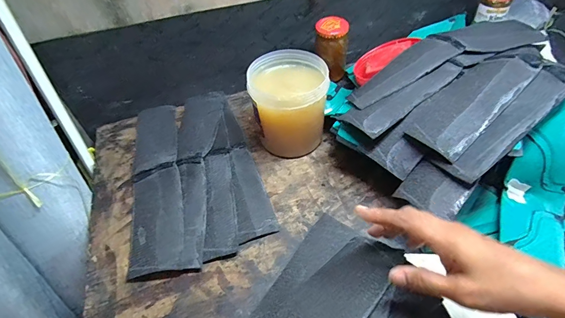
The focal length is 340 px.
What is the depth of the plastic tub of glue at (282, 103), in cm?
53.4
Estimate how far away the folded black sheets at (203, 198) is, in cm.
53.8
